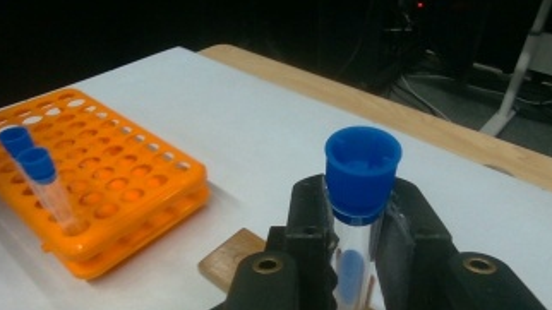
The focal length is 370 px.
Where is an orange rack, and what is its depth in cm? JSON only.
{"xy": [134, 184], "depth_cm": 30.1}
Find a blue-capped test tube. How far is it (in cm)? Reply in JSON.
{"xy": [362, 148], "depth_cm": 7.4}
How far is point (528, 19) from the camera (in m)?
1.747
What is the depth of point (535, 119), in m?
1.671
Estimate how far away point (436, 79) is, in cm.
196.2
